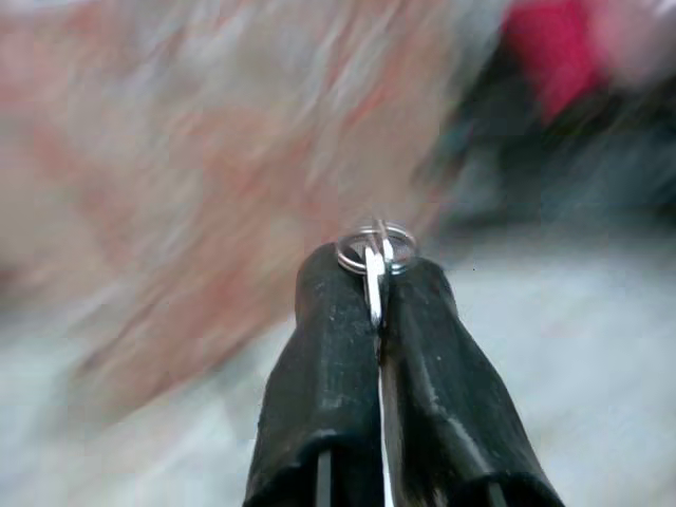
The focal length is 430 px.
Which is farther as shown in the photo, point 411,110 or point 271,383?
point 411,110

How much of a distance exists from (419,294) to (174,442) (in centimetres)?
101.9

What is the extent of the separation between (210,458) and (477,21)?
1088 mm

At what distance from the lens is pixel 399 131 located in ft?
2.861

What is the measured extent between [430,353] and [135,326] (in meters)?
0.736

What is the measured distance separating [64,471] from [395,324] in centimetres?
111.4

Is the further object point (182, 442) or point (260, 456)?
point (182, 442)

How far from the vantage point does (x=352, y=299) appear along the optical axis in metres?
0.078

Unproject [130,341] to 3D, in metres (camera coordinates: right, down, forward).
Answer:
(-0.354, 0.143, 0.710)

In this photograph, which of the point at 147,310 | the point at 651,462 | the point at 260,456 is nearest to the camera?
the point at 260,456

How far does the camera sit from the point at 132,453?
0.922m

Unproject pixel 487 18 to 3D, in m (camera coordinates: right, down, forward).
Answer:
(0.312, -0.514, 0.916)

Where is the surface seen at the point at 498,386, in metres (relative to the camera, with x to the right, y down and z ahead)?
(0.024, 0.020, 0.065)

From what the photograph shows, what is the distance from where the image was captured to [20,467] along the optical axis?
0.916 meters

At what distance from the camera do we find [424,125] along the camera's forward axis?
2.961 ft

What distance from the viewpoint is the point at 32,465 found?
3.014ft

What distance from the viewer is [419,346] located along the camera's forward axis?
66 mm

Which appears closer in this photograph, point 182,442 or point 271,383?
point 271,383

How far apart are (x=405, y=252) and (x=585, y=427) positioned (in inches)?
39.34

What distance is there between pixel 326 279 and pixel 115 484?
40.54 inches

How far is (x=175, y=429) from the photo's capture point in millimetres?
956

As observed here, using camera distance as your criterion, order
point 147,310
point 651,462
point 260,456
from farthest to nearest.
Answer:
point 651,462 → point 147,310 → point 260,456

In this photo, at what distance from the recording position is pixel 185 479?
87.6cm
